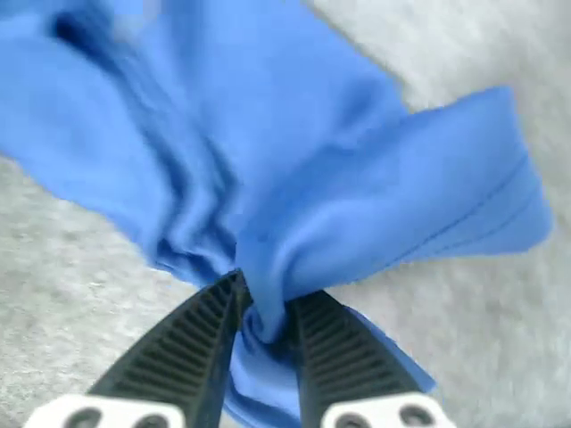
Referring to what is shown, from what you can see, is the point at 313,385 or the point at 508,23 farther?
the point at 508,23

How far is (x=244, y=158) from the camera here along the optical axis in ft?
0.601

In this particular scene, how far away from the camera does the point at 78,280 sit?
218 mm

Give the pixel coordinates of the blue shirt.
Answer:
(357, 170)

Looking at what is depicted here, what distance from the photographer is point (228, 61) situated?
0.560ft

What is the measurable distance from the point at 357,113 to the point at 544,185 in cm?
11.0

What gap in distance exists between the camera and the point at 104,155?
0.176 m

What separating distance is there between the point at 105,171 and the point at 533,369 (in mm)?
270

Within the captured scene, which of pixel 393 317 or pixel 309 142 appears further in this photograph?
pixel 393 317

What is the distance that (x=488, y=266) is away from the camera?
22.4 centimetres

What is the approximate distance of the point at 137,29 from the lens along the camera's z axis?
16.4cm

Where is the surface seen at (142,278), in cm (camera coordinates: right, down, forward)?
(-8.3, 3.5, 21.9)

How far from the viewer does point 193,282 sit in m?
0.201

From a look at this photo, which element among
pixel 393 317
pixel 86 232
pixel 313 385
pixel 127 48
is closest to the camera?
pixel 313 385

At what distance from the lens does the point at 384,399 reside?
0.247 ft

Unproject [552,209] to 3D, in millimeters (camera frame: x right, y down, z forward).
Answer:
(136, -3, 213)

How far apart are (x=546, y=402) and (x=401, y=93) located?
224mm

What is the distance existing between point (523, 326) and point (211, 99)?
8.55 inches
